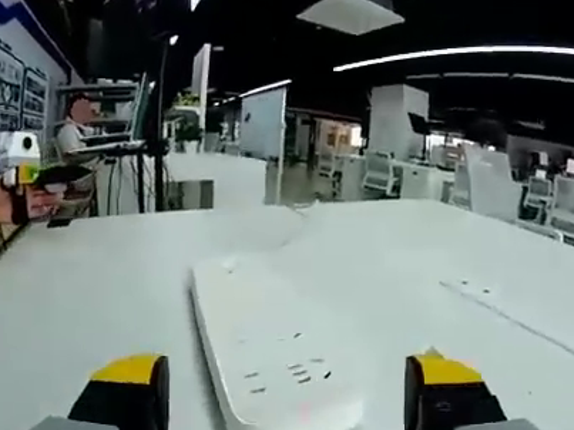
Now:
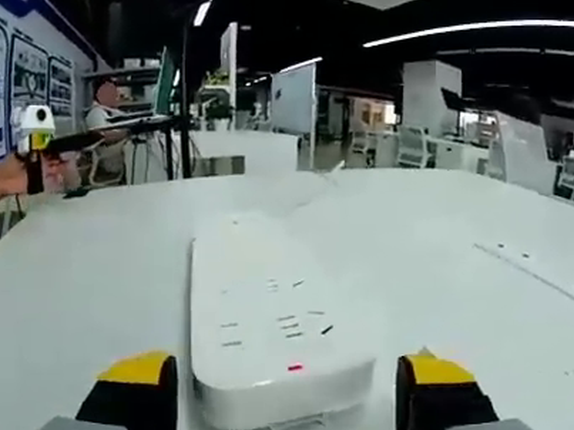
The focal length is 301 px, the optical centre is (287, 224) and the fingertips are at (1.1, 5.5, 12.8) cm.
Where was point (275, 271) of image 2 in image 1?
[277, 322]
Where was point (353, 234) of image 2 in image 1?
[332, 274]
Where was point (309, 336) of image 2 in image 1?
[315, 380]
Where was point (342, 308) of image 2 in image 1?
[337, 354]
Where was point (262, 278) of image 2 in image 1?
[269, 328]
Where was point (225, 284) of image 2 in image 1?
[239, 333]
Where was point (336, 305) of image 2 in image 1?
[332, 352]
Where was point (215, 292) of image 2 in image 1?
[233, 342]
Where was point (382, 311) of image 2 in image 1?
[364, 348]
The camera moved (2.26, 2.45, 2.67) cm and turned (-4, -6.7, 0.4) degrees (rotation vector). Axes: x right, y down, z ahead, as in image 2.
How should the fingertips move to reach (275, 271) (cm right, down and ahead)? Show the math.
Match in image 1: (277, 322)
Lens distortion: small
With the camera's turn undone = (277, 322) rotated by (4, 6.7, -0.4) degrees = (313, 299)
Parallax in x = 313 - 275 = 38 px
Pixels from centre = 313 - 287 = 26 px
Depth = (focal length * move right - pixels from centre * move ahead) / parallax = (301 * 2.26 - 26 * 2.67) / 38 = (680.26 - 69.42) / 38 = 610.84 / 38 = 16.1 cm
Right of the camera = (x - centre x) * depth / focal length = (275 - 287) * 16.1 / 301 = -0.6 cm
Down from the camera = (y - centre y) * depth / focal length = (271 - 224) * 16.1 / 301 = 2.5 cm
Offset = (right, down, depth) - fingertips = (-0.6, 2.5, 16.1) - (1.1, 5.5, 12.8) = (-1.7, -3.0, 3.3) cm
Is that point where the fingertips would close? no
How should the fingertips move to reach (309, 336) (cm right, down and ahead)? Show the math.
Match in image 1: (315, 380)
Lens distortion: significant, but it mostly cancels in the depth
With the camera's turn undone = (315, 380) rotated by (4, 6.7, -0.4) degrees = (351, 356)
Parallax in x = 351 - 309 = 42 px
Pixels from centre = 351 - 287 = 64 px
Depth = (focal length * move right - pixels from centre * move ahead) / parallax = (301 * 2.26 - 64 * 2.67) / 42 = (680.26 - 170.88) / 42 = 509.38 / 42 = 12.1 cm
Right of the camera ~ 0.9 cm
Down from the camera ~ 4.8 cm
Offset = (right, down, depth) - fingertips = (0.9, 4.8, 12.1) - (1.1, 5.5, 12.8) = (-0.2, -0.7, -0.7) cm
Is that point where the fingertips would close? yes
